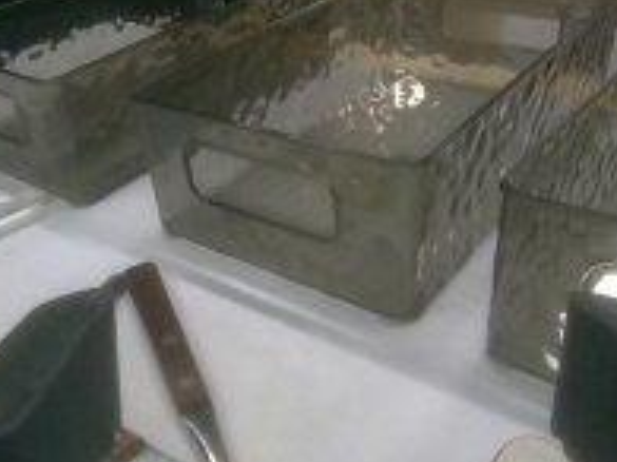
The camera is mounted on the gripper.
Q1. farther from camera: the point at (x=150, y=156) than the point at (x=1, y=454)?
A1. yes

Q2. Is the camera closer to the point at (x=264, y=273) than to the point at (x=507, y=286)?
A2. no

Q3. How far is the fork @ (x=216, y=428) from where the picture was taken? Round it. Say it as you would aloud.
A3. twenty-four centimetres

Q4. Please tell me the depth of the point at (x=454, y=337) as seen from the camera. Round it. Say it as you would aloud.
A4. twenty-nine centimetres

